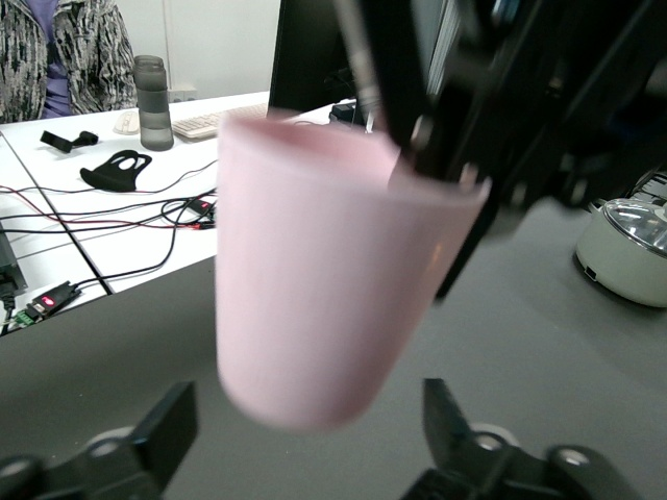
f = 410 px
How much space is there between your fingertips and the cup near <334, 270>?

63 mm

